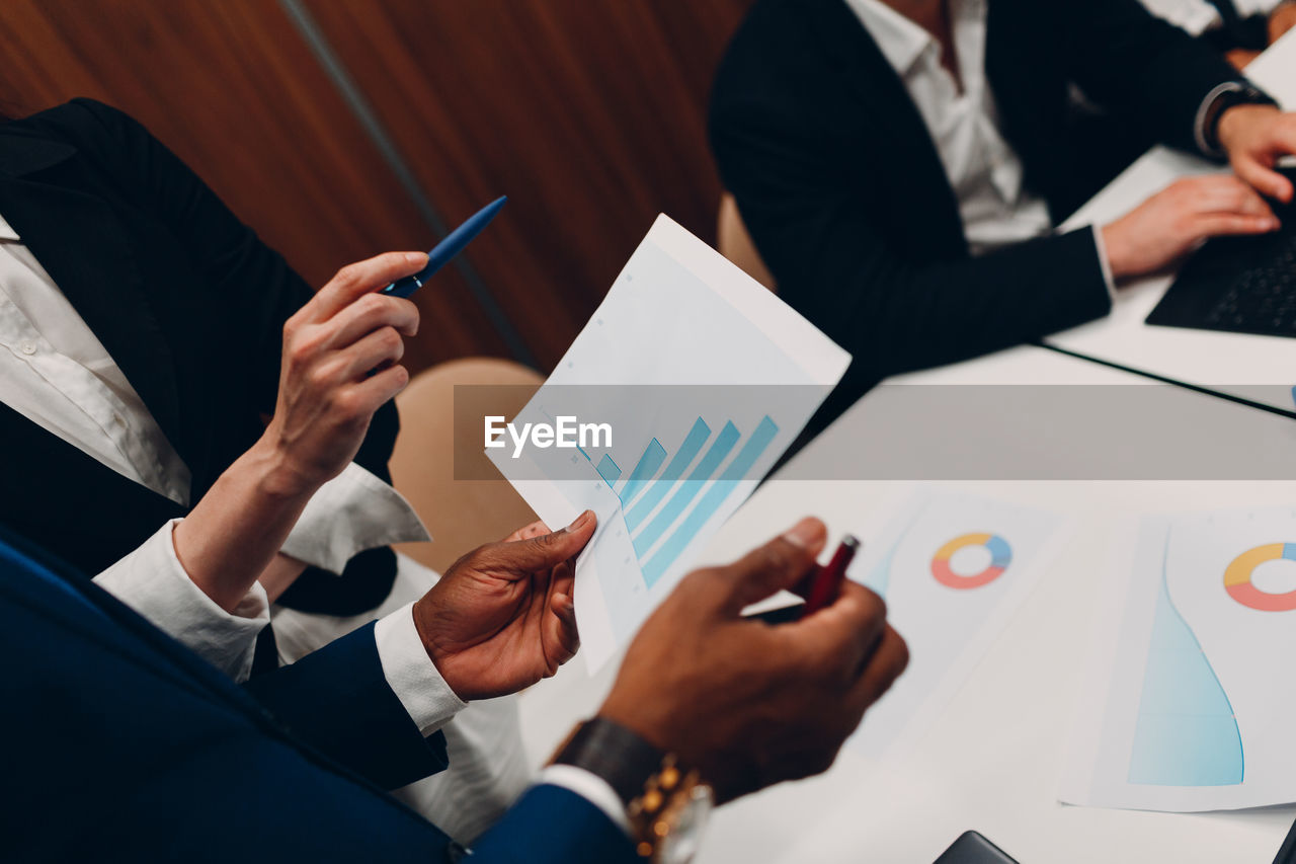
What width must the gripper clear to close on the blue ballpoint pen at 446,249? About 12 millimetres
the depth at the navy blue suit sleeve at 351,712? About 646 millimetres
